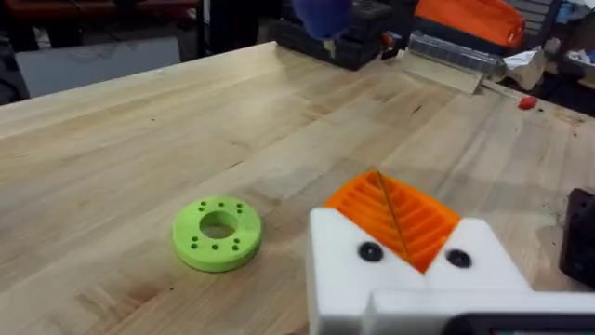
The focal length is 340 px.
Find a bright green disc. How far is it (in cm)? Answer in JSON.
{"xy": [216, 251], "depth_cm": 31.7}
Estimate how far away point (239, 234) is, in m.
0.337
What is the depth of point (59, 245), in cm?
32.1
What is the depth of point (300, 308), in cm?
30.5
